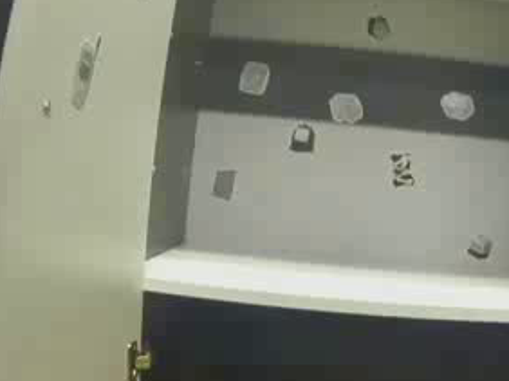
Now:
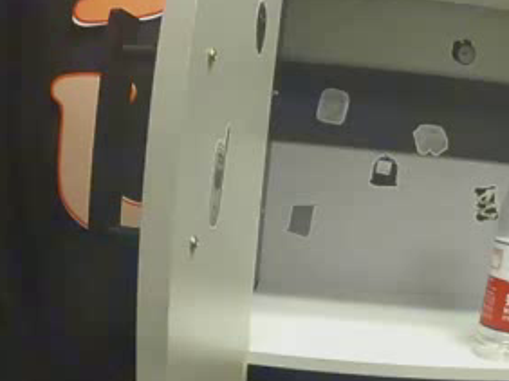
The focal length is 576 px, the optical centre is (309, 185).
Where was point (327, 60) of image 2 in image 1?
[250, 37]
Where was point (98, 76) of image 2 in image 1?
hidden
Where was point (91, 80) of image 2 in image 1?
hidden
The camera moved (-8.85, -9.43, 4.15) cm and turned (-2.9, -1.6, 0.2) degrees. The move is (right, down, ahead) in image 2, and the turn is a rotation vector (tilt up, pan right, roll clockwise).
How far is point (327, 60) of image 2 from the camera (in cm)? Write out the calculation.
Same point in image 1: (250, 37)
Lens distortion: too large to triangulate
Depth ≈ 76.2 cm
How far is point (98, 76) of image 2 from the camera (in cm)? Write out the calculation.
Same point in image 1: hidden, so can't triangulate
Depth ≈ 92.2 cm
